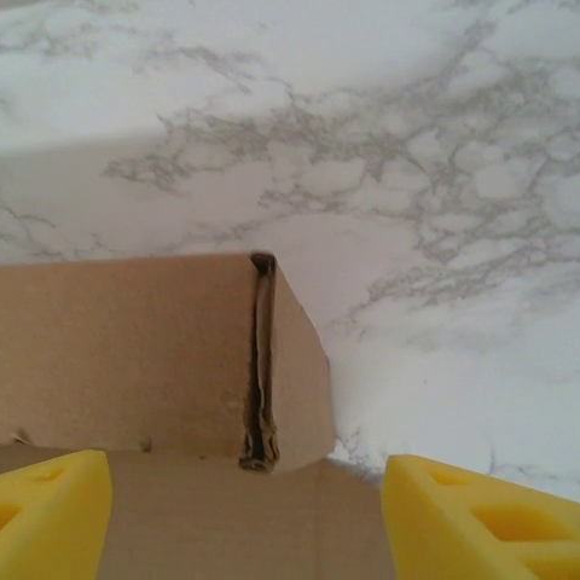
Align with the marble located at column 425, row 154: left or right?
Answer:
right
Compute the lateral displacement of the box located at column 178, row 365 from the center of the fingertips.
Answer:
left 16 mm
In gripper-forward terms, how far away is the box located at column 178, row 365 from the tips?
Answer:
about 22 mm
What's the remaining forward stroke to the marble located at column 425, row 154?
Answer:
about 220 mm
